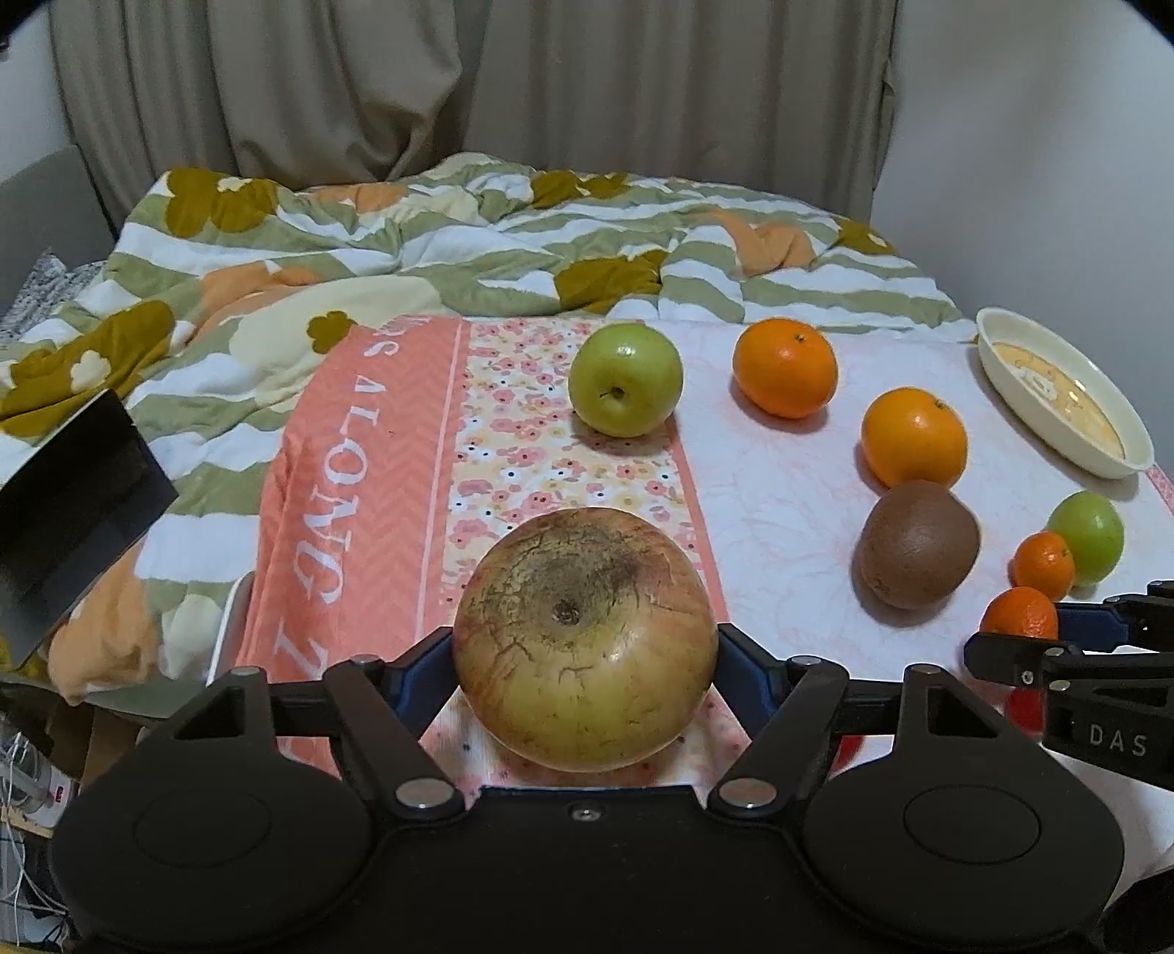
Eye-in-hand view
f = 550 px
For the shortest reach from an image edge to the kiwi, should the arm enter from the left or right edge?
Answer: Right.
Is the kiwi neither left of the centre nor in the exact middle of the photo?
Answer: Yes.
